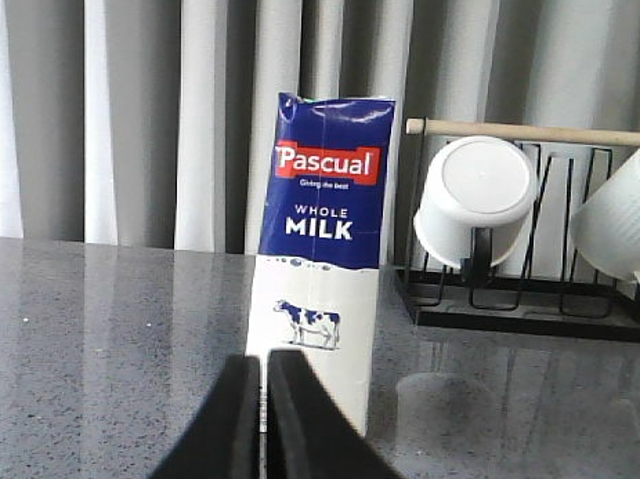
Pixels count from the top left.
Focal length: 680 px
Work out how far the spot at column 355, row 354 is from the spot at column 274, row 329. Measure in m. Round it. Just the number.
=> 0.05
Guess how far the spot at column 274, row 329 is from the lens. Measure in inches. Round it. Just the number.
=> 15
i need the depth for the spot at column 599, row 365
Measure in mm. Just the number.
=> 564
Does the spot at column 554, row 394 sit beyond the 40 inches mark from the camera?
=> no
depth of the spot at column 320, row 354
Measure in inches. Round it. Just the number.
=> 15
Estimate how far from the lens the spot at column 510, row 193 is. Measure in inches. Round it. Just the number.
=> 22
